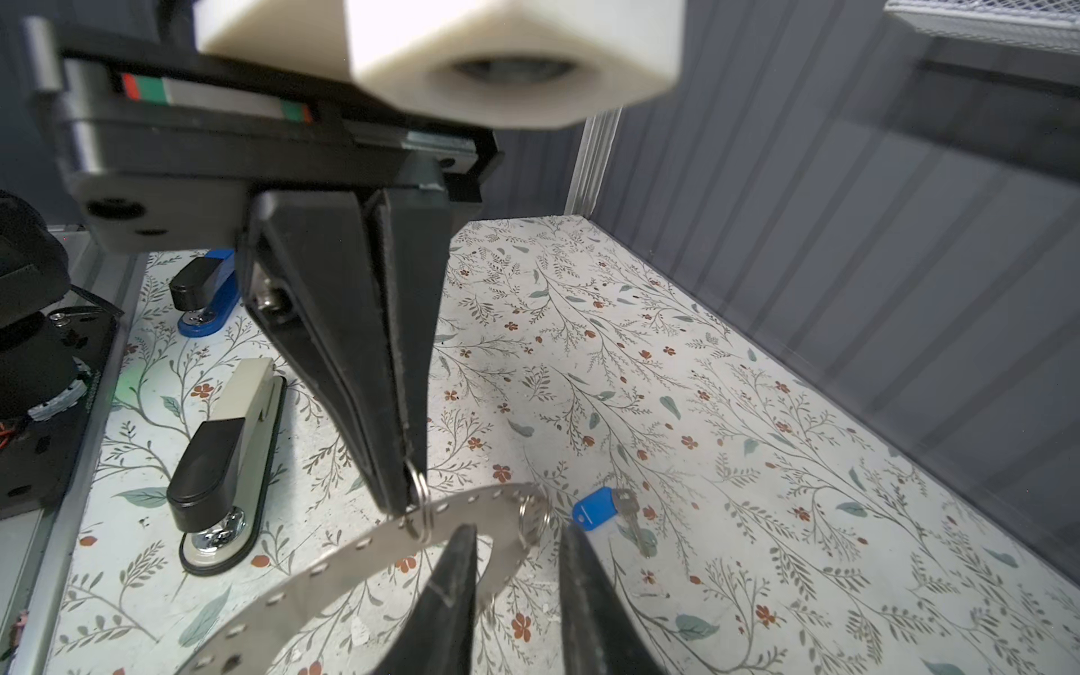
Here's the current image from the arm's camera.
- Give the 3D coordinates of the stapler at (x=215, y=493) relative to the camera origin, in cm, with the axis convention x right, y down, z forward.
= (-17.8, 9.1, 22.2)
